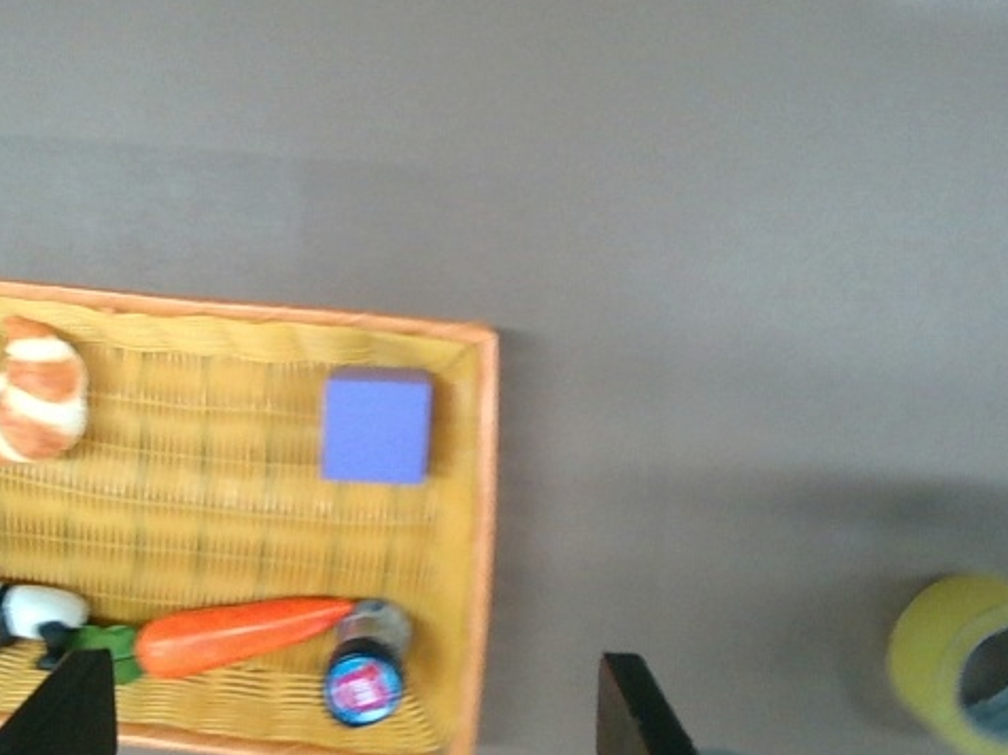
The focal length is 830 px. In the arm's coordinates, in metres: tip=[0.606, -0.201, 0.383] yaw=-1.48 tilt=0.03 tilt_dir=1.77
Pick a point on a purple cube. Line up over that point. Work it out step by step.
Purple cube: at (374, 444)
Spot straight below the gripper: (407, 448)
Offset right in the image: about -0.019 m
Offset up in the image: about 0.003 m
Image right, in the arm's axes = (cos(yaw), sin(yaw)) = (cos(-1.48), sin(-1.48)) = (0.091, -0.996)
Image up, in the arm's axes = (-sin(yaw), cos(yaw)) = (0.996, 0.091)
Move = offset right * image right + offset up * image up = -0.019 * (0.091, -0.996) + 0.003 * (0.996, 0.091) = (0.001, 0.019) m
New position = tip + move = (0.606, -0.201) + (0.001, 0.019) = (0.607, -0.182) m
Length of the move = sqrt(0.001^2 + 0.019^2) = 0.019 m
Lined up already (within 0.02 m)? 0.019 < 0.02, so yes
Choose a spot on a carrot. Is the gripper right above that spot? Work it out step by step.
Carrot: at (192, 641)
Spot straight below the gripper: (407, 448)
Offset right in the image: about -0.143 m
Offset up in the image: about -0.131 m
Image right, in the arm's axes = (cos(yaw), sin(yaw)) = (cos(-1.48), sin(-1.48)) = (0.091, -0.996)
Image up, in the arm's axes = (-sin(yaw), cos(yaw)) = (0.996, 0.091)
Move = offset right * image right + offset up * image up = -0.143 * (0.091, -0.996) + (-0.131) * (0.996, 0.091) = (-0.143, 0.131) m
New position = tip + move = (0.606, -0.201) + (-0.143, 0.131) = (0.463, -0.070) m
Length of the move = sqrt((-0.143)^2 + 0.131^2) = 0.194 m
Lined up (within 0.02 m)? 0.194 >= 0.02, so no
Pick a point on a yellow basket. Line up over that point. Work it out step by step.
Yellow basket: at (192, 499)
Spot straight below the gripper: (407, 448)
Offset right in the image: about -0.149 m
Offset up in the image: about -0.044 m
Image right, in the arm's axes = (cos(yaw), sin(yaw)) = (cos(-1.48), sin(-1.48)) = (0.091, -0.996)
Image up, in the arm's axes = (-sin(yaw), cos(yaw)) = (0.996, 0.091)
Move = offset right * image right + offset up * image up = -0.149 * (0.091, -0.996) + (-0.044) * (0.996, 0.091) = (-0.057, 0.144) m
New position = tip + move = (0.606, -0.201) + (-0.057, 0.144) = (0.549, -0.057) m
Length of the move = sqrt((-0.057)^2 + 0.144^2) = 0.155 m
Lined up already (within 0.02 m)? 0.155 >= 0.02, so no
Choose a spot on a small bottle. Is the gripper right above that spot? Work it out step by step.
Small bottle: at (366, 683)
Spot straight below the gripper: (407, 448)
Offset right in the image: about -0.026 m
Offset up in the image: about -0.134 m
Image right, in the arm's axes = (cos(yaw), sin(yaw)) = (cos(-1.48), sin(-1.48)) = (0.091, -0.996)
Image up, in the arm's axes = (-sin(yaw), cos(yaw)) = (0.996, 0.091)
Move = offset right * image right + offset up * image up = -0.026 * (0.091, -0.996) + (-0.134) * (0.996, 0.091) = (-0.136, 0.014) m
New position = tip + move = (0.606, -0.201) + (-0.136, 0.014) = (0.470, -0.187) m
Length of the move = sqrt((-0.136)^2 + 0.014^2) = 0.137 m
Lined up (within 0.02 m)? 0.137 >= 0.02, so no
